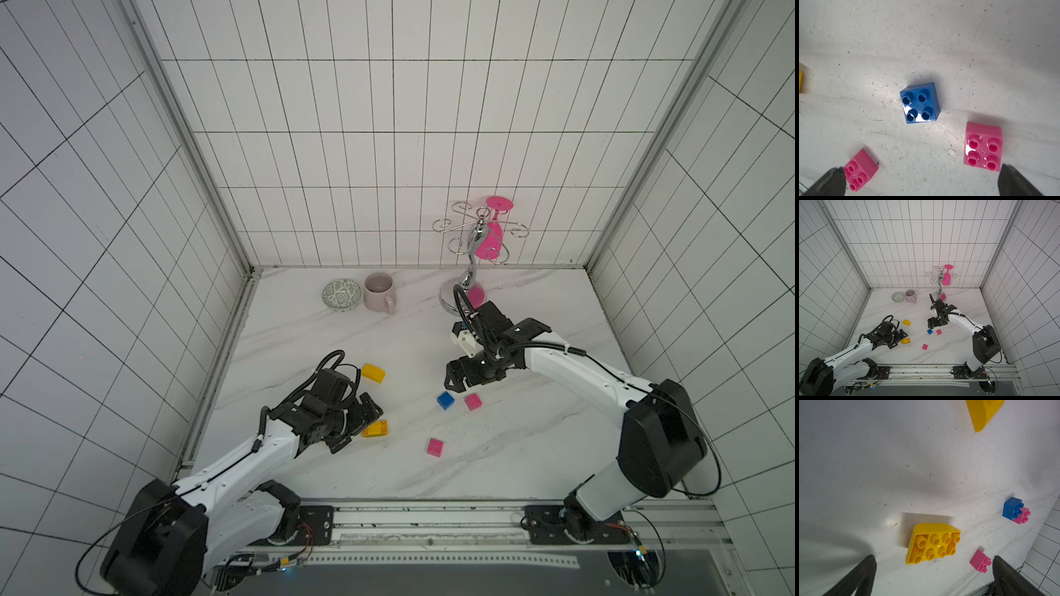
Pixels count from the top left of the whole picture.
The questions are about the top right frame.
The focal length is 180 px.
sideways offset of the pink square at x=983, y=147 from fingertips - right 5.7 cm
sideways offset of the blue square at x=920, y=102 from fingertips - left 0.1 cm
the pink square at x=983, y=147 camera range - 16.3 cm
the blue square at x=920, y=102 camera depth - 17.1 cm
